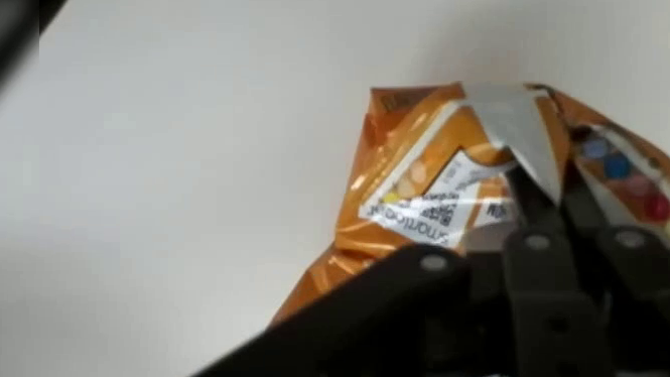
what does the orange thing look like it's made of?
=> it looks like thin, shiny plastic film.
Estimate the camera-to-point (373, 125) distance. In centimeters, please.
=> Roughly 19.2 cm.
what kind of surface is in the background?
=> it's a plain, pale surface that looks white or light grey.
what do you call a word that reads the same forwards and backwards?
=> it's called a palindrome, like 'level'.
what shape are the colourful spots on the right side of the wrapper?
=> roundish dots
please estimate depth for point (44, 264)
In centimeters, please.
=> Roughly 23.6 cm.
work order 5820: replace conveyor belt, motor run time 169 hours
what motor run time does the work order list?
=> 169 hours
